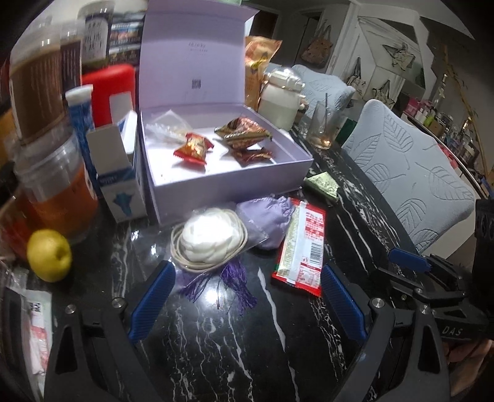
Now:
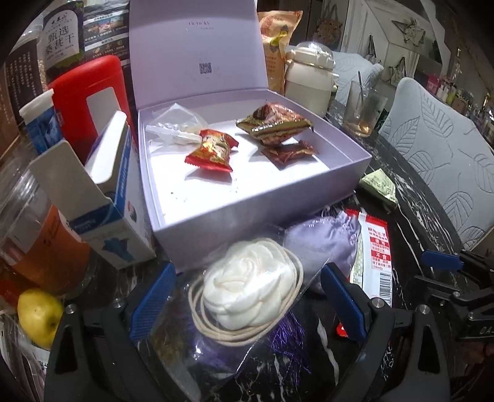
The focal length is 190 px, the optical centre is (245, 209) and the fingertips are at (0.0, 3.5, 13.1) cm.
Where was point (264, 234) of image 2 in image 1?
[223, 206]
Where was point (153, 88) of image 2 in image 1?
[154, 94]
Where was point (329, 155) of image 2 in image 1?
[282, 159]
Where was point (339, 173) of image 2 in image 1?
[283, 169]
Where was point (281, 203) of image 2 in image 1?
[237, 186]
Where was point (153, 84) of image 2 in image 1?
[154, 91]
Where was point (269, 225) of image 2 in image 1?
[228, 202]
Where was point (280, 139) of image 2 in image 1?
[245, 145]
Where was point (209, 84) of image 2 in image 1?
[197, 97]
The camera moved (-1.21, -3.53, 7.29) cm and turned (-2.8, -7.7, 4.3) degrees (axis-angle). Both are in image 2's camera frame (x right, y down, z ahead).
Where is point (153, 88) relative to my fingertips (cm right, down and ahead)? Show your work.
Same point in image 1: (154, 94)
Lens distortion: too large to triangulate
Estimated depth ≈ 20.8 cm
Right of the camera ≈ -13.2 cm
Down from the camera ≈ -17.3 cm
Offset = (right, down, depth) - fingertips = (-13.2, -17.3, 20.8) - (0.0, 3.5, 13.1) = (-13.2, -20.8, 7.7) cm
Between the fingers? no
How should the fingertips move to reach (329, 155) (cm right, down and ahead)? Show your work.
Same point in image 1: (282, 159)
Lens distortion: too large to triangulate
Estimated depth ≈ 22.8 cm
Right of the camera ≈ 11.1 cm
Down from the camera ≈ -7.2 cm
Offset = (right, down, depth) - fingertips = (11.1, -7.2, 22.8) - (0.0, 3.5, 13.1) = (11.1, -10.7, 9.7) cm
Between the fingers? no
